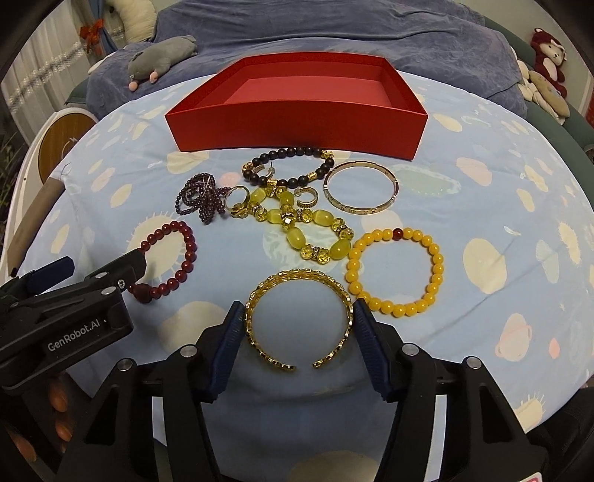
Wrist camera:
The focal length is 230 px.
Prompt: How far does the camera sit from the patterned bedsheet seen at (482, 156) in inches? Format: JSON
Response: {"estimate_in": 7.6}

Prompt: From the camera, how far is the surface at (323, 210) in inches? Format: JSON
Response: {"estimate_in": 6.0}

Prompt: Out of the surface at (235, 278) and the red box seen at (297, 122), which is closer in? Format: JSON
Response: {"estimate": "surface at (235, 278)"}

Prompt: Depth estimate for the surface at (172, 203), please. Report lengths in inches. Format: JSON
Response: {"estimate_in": 6.9}

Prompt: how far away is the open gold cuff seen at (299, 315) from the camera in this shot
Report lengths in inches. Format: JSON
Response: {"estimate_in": 4.9}

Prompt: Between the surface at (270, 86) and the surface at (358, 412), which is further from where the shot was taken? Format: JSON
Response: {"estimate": "surface at (270, 86)"}

